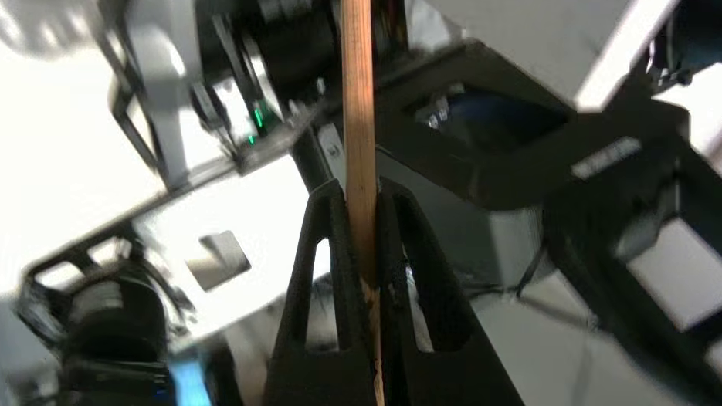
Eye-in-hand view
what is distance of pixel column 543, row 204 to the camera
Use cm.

28.0 cm

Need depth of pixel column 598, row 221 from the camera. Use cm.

27.0 cm

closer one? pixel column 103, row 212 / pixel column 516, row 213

Pixel column 516, row 213

